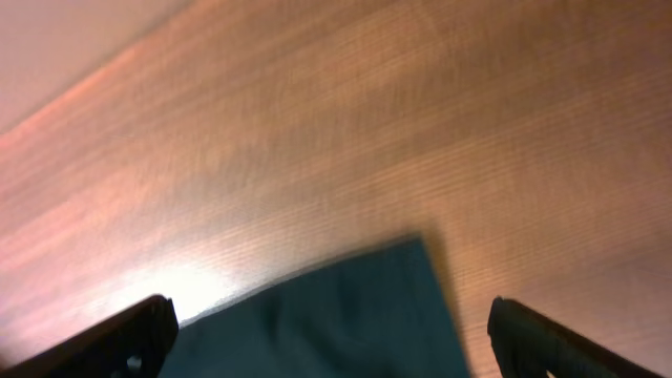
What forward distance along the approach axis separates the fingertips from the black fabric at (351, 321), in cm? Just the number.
7.6
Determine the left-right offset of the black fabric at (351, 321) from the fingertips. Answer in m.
0.010 right
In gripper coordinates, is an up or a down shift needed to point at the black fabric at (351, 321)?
down
